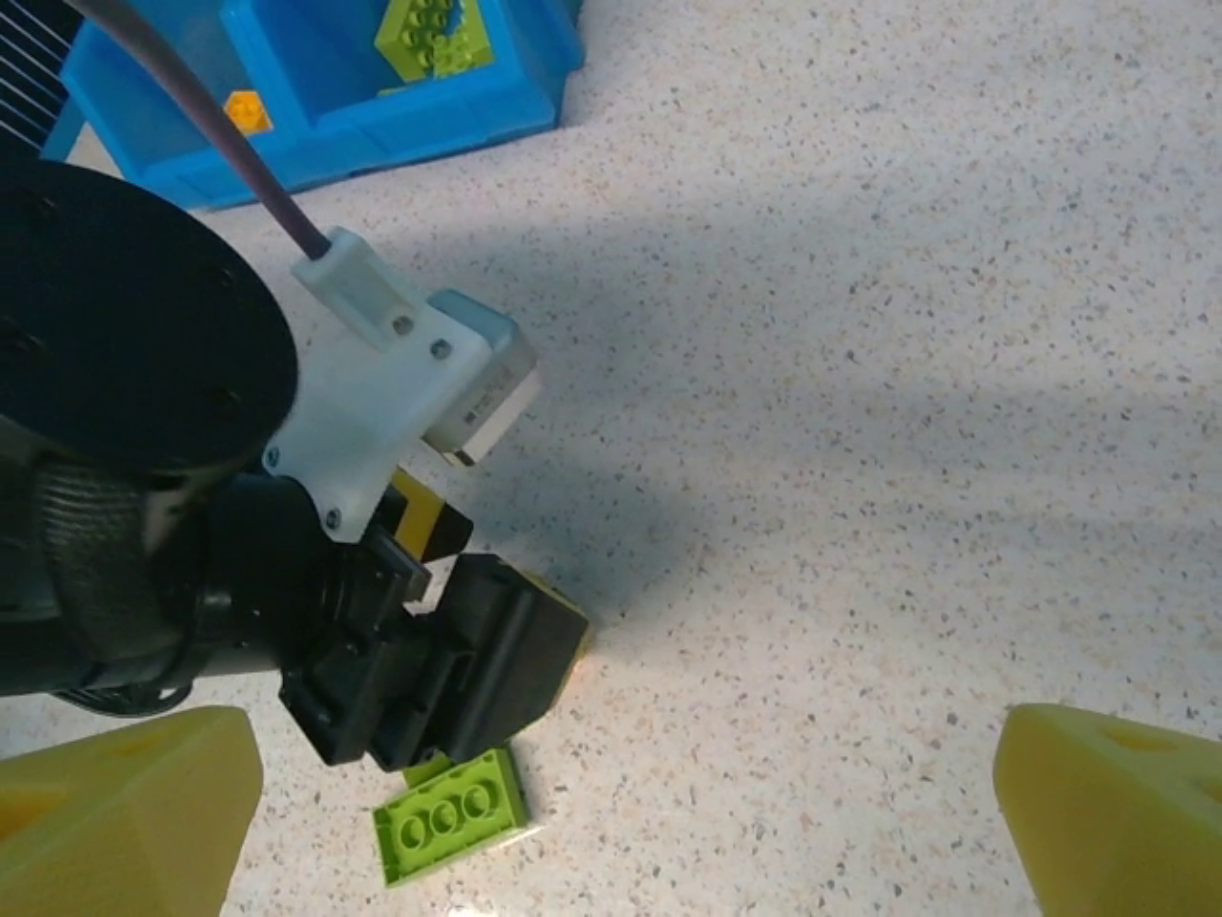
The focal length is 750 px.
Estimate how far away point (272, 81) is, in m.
0.410
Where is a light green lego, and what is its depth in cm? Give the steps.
Location: (468, 807)
Edge pixels: (430, 778), (464, 855)
Apparent size = √((464 - 430)² + (855 - 778)²) = 84 px
True size ≈ 3.3 cm
Depth = focal length × true size / apparent size = 750 × 3.3 / 84 = 29.5 cm
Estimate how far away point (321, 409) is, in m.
0.206
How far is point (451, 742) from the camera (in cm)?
22.2
